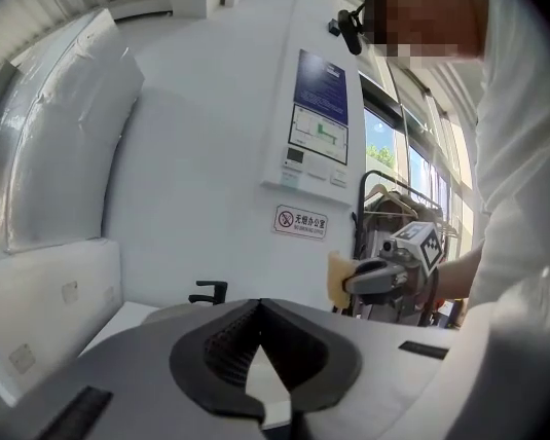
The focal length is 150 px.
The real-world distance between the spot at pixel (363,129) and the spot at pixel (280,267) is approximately 85.6 cm.
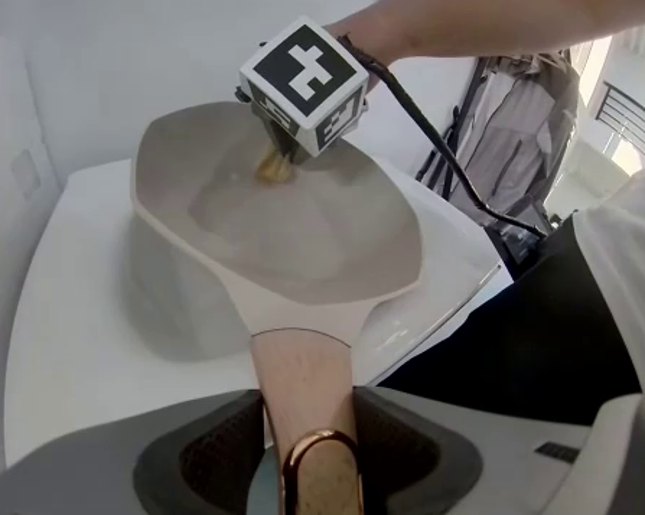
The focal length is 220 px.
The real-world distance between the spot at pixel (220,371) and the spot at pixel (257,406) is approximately 7.2 cm.
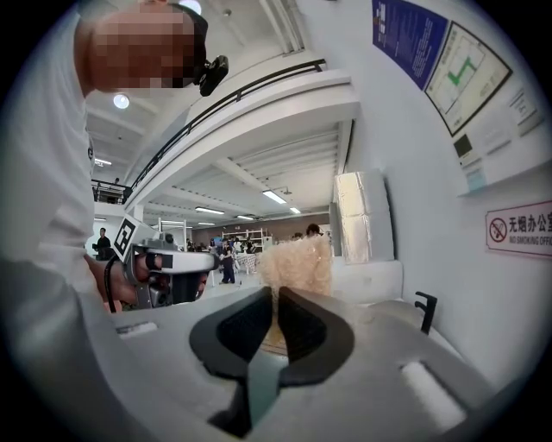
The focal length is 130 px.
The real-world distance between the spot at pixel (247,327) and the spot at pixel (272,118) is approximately 156.9 cm.
